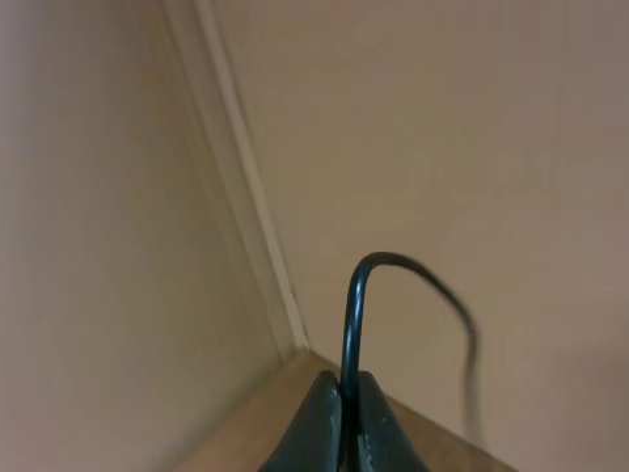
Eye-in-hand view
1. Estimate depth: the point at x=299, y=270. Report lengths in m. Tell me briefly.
The depth of the point at x=299, y=270 is 0.58 meters.
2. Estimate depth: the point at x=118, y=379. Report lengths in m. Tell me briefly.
The depth of the point at x=118, y=379 is 0.50 meters.
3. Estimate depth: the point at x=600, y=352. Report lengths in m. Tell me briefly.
The depth of the point at x=600, y=352 is 0.31 meters.
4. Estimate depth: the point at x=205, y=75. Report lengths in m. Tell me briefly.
The depth of the point at x=205, y=75 is 0.48 meters.
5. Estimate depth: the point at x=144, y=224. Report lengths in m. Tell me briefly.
The depth of the point at x=144, y=224 is 0.47 meters.
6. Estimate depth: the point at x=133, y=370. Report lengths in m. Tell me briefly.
The depth of the point at x=133, y=370 is 0.51 meters.
